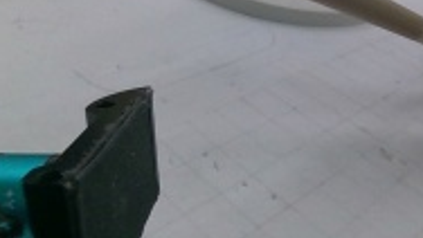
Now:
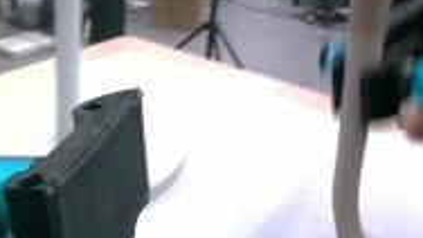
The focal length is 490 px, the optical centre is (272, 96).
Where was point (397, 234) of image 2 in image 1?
out of view
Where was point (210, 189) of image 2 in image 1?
hidden
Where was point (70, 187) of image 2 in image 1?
on the gripper
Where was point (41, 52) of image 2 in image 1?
out of view
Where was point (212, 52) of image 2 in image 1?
out of view
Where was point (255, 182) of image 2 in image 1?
out of view
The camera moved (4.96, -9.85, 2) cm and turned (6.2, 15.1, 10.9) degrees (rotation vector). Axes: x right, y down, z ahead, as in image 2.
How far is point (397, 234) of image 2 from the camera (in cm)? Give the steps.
In image 1: out of view, so can't triangulate
Depth: about 39.4 cm
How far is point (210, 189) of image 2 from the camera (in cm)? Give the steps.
In image 1: hidden, so can't triangulate
Depth: about 41.1 cm
